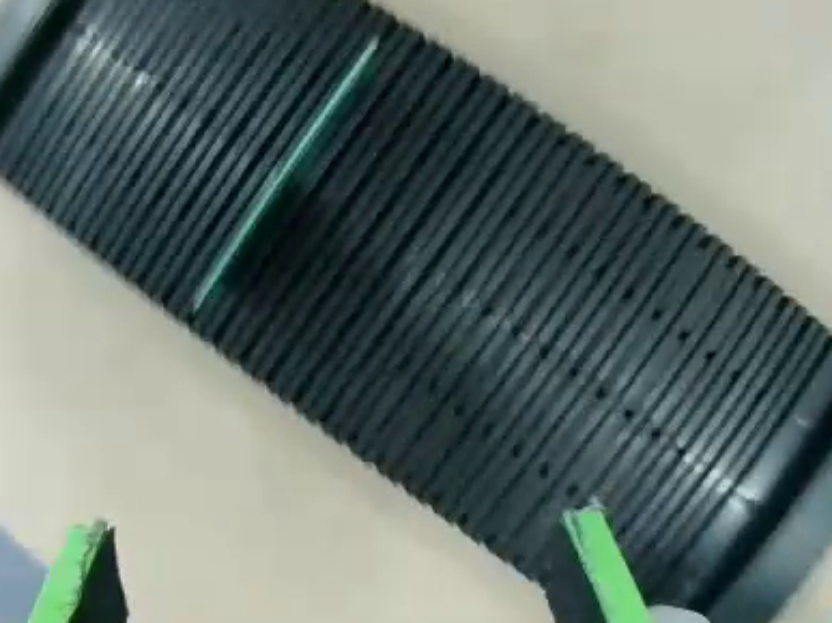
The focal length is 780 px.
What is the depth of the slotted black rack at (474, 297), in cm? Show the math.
Real size ~ 17.6 cm
Opposite edges: (310, 418), (534, 108)
Apparent size = sqrt((534 - 310)**2 + (418 - 108)**2) = 382 px
Depth = focal length * real size / apparent size = 780 * 17.6 / 382 = 35.9 cm
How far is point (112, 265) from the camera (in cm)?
37.1
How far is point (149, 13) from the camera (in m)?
0.37
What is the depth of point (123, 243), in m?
0.37
